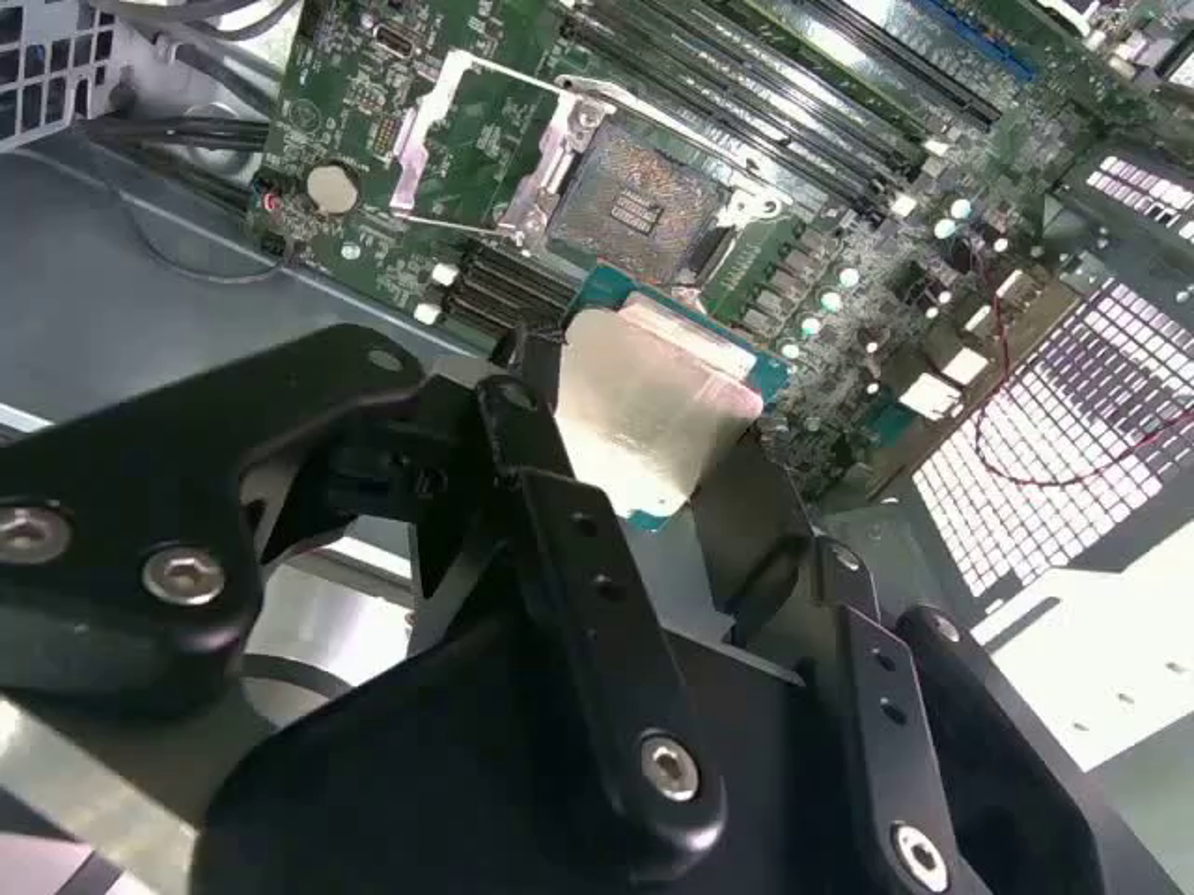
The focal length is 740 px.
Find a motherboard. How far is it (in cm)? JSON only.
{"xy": [823, 172], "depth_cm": 29.2}
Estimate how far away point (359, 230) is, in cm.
31.2
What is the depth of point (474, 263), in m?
0.317
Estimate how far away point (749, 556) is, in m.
0.132
